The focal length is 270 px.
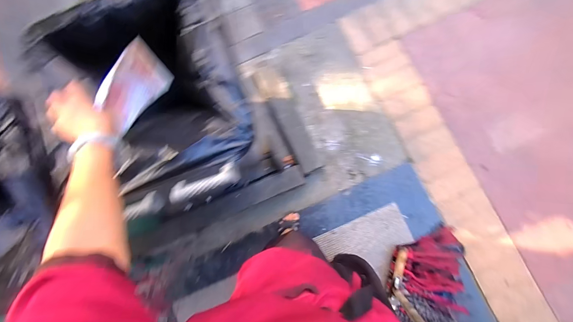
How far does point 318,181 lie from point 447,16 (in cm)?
105.2

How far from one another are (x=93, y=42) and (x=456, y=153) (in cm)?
141.5

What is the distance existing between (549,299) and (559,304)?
0.160 feet

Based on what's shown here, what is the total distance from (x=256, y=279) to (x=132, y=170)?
0.35 meters

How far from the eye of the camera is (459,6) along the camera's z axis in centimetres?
136.2

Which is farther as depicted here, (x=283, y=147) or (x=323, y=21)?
(x=323, y=21)

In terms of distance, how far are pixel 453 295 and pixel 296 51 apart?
1350 mm

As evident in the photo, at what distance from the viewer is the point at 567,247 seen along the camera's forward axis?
1228mm

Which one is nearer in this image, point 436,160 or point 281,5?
point 436,160

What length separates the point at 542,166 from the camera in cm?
125.2

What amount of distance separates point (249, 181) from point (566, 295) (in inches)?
58.97

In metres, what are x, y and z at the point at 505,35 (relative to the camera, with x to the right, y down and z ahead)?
(1.044, -0.601, 1.304)

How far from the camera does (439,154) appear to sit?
1.25 m

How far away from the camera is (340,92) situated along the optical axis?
1346 mm

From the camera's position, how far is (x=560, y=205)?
1224mm

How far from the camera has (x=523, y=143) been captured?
1.28 metres

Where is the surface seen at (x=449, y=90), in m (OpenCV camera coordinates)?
(0.815, -0.351, 1.362)

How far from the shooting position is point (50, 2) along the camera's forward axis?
4.770ft

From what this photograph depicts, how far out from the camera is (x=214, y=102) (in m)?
0.60

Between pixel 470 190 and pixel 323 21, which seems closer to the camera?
pixel 470 190

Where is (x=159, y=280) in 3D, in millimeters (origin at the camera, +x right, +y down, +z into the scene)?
(-587, 551, 1229)
